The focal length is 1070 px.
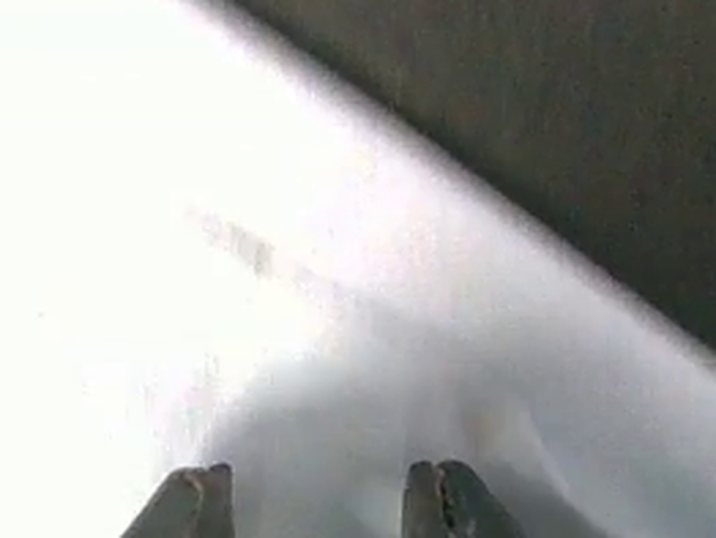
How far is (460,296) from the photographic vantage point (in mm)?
96

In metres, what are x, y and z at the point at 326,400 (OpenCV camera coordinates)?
(-0.003, 0.012, 0.100)

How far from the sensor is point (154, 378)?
0.101 metres

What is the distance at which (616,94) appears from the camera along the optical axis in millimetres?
91

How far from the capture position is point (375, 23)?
0.092m

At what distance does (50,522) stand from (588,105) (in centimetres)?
6.4

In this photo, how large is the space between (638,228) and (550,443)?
2.1 centimetres

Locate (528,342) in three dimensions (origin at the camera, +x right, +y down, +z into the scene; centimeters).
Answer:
(1.5, 0.6, 9.6)

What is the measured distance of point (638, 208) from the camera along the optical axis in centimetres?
9.3

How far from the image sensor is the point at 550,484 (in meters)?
0.099

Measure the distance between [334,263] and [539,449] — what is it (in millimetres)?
24

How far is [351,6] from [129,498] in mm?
51

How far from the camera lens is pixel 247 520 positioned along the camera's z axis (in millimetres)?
103

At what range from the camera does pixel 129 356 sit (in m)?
0.101

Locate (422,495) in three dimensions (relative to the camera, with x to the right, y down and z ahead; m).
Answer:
(0.005, 0.019, 0.094)

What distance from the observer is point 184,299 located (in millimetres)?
99
